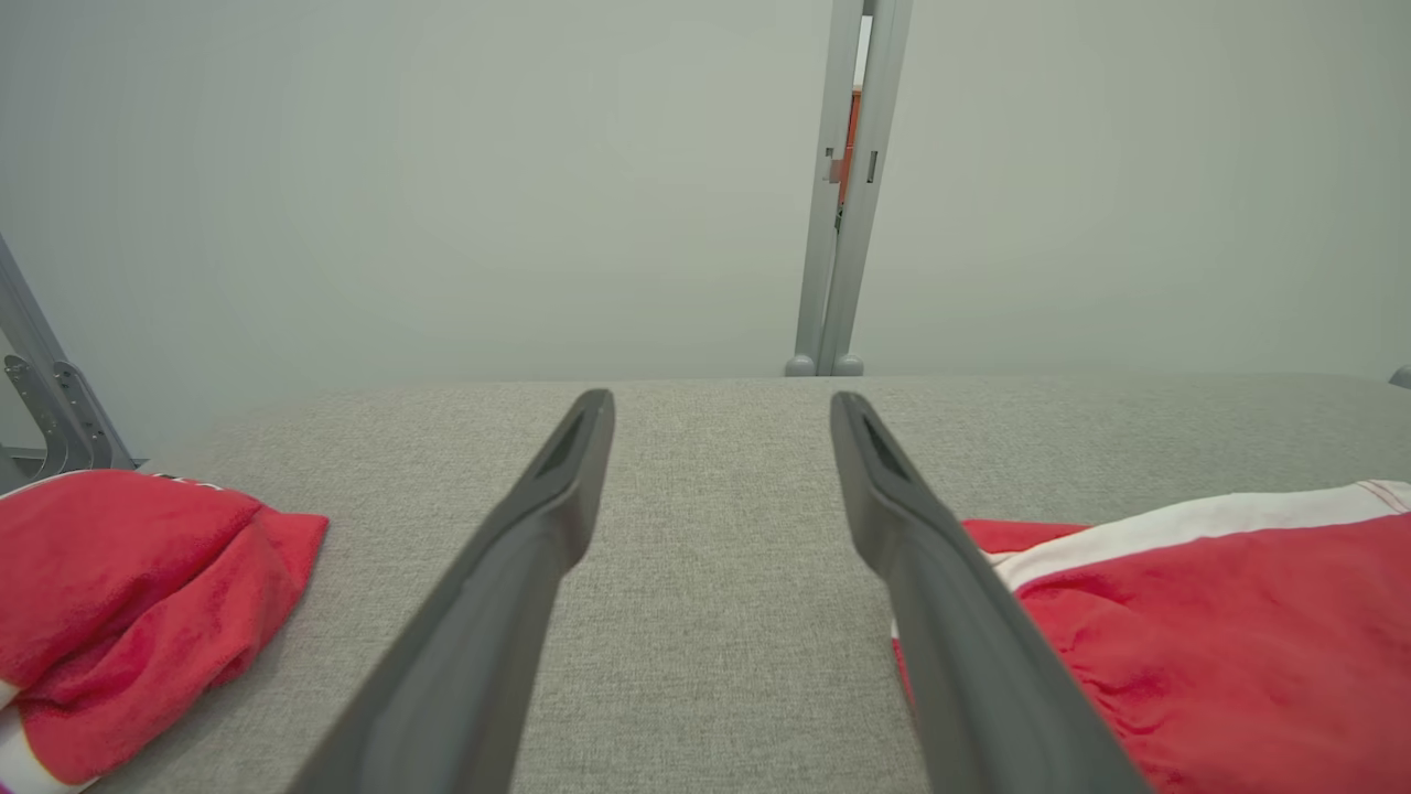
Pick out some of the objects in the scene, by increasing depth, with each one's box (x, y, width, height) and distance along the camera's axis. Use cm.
grey metal frame: [785, 0, 79, 376], 56.7 cm
grey metal frame: [817, 0, 96, 376], 59.3 cm

